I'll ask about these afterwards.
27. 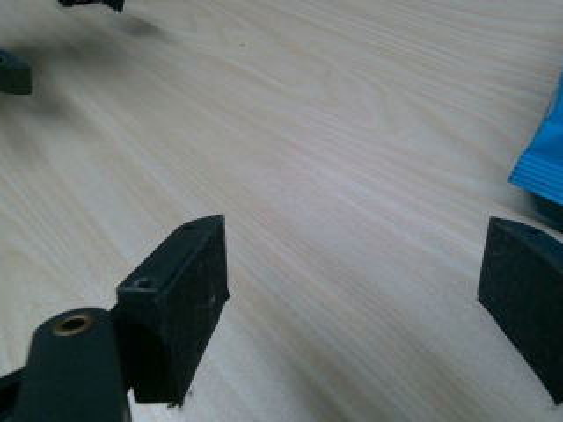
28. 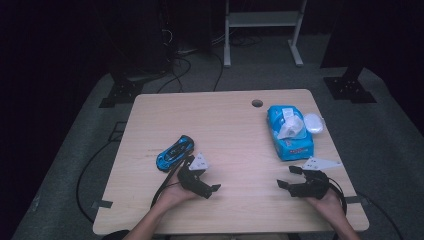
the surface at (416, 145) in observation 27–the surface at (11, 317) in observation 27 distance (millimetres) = 183
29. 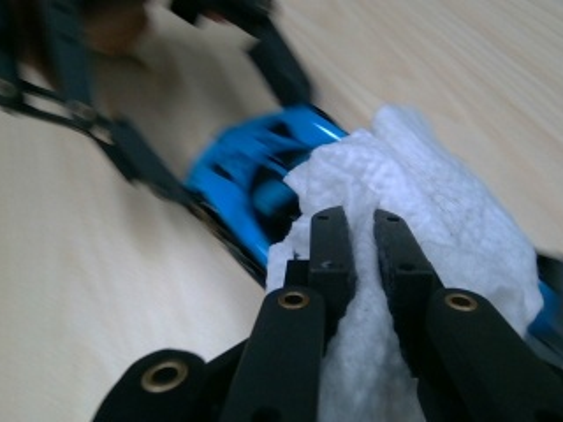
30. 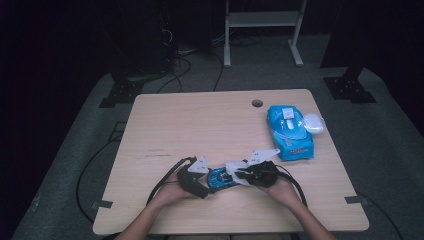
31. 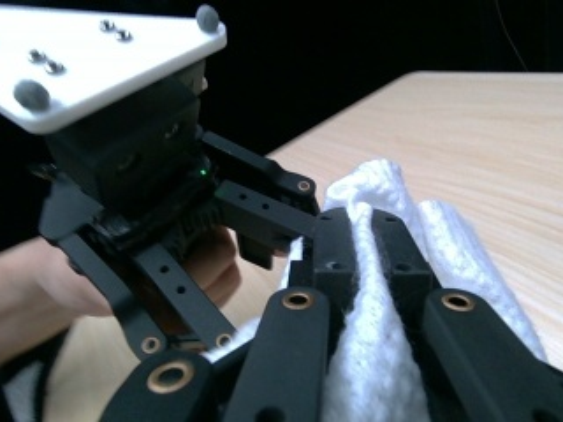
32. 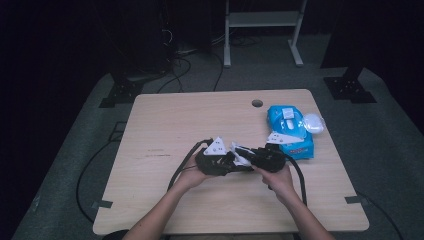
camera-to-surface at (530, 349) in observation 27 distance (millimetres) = 74
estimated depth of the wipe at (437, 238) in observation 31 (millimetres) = 106
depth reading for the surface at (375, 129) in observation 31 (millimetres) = 478
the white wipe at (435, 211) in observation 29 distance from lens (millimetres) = 107
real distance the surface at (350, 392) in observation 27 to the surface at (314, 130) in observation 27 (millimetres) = 123
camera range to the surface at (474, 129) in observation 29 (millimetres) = 179
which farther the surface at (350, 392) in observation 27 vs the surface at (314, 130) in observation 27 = surface at (314, 130) in observation 27
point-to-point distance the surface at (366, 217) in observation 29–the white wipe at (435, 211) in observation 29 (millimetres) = 20
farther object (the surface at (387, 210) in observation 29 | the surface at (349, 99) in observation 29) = surface at (349, 99) in observation 29
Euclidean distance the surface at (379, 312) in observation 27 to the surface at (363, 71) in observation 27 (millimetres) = 144
